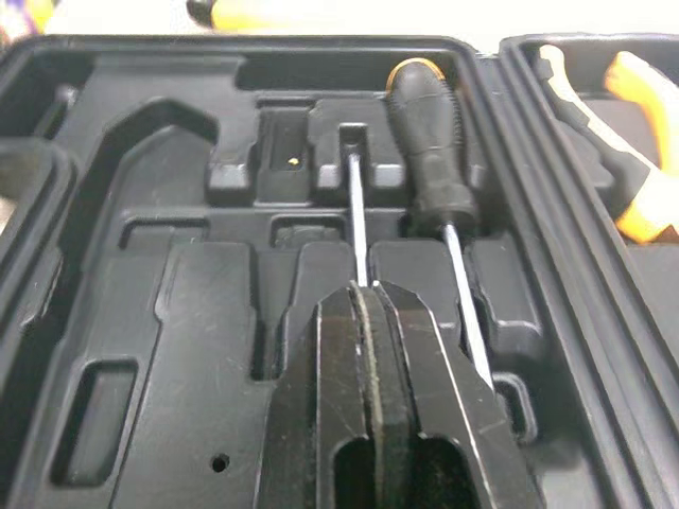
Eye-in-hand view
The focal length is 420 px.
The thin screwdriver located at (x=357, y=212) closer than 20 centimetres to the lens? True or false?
True
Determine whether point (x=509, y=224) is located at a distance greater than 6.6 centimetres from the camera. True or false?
True
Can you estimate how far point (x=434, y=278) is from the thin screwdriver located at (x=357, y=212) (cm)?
~3.4 centimetres
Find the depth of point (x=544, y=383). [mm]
~99 millimetres
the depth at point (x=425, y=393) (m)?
~0.062 metres
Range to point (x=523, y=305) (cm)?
~10.6 centimetres
